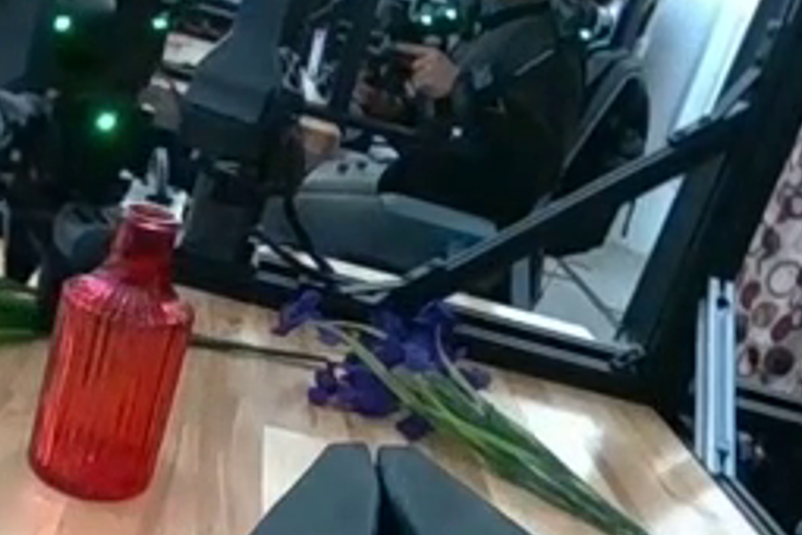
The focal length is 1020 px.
### How much jaw opening does the red vase require? Answer in a sentence.
The red vase is approximately 2.2 inches in width.

### What depth would a depth sensor at the camera report for the red vase? Answer in a sentence.
The distance from the camera to the red vase comes out to 17.0 inches.

### Report the longest visible dimension of the red vase. Answer in a sentence.
Tip to tip, the red vase measures about 5.2 inches.

